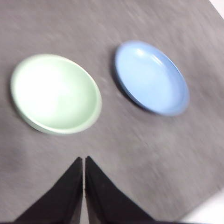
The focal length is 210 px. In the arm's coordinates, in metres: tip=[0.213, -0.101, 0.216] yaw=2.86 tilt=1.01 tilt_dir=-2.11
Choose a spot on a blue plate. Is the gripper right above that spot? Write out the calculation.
Blue plate: pixel (151, 77)
Where the gripper would land: (28, 216)
Gap right in the image ≈ 0.249 m
Gap up in the image ≈ 0.319 m
Image right, in the arm's axes = (cos(yaw), sin(yaw)) = (cos(2.86), sin(2.86)) = (-0.961, 0.278)
Image up, in the arm's axes = (-sin(yaw), cos(yaw)) = (-0.278, -0.961)
Move = gap right × image right + gap up × image up = 0.249 × (-0.961, 0.278) + 0.319 × (-0.278, -0.961) = (-0.328, -0.237) m
Target = tip + move = (0.213, -0.101) + (-0.328, -0.237) = (-0.115, -0.338) m
Length of the move = √((-0.328)² + (-0.237)²) = 0.405 m
Lined up (within 0.02 m)? 0.405 ≥ 0.02, so no
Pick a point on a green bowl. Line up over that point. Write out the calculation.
Green bowl: pixel (55, 93)
Where the gripper would land: (28, 216)
Gap right in the image ≈ 0.016 m
Gap up in the image ≈ 0.199 m
Image right, in the arm's axes = (cos(yaw), sin(yaw)) = (cos(2.86), sin(2.86)) = (-0.961, 0.278)
Image up, in the arm's axes = (-sin(yaw), cos(yaw)) = (-0.278, -0.961)
Move = gap right × image right + gap up × image up = 0.016 × (-0.961, 0.278) + 0.199 × (-0.278, -0.961) = (-0.071, -0.187) m
Target = tip + move = (0.213, -0.101) + (-0.071, -0.187) = (0.142, -0.288) m
Length of the move = √((-0.071)² + (-0.187)²) = 0.200 m
Already lined up (within 0.02 m)? 0.200 ≥ 0.02, so no
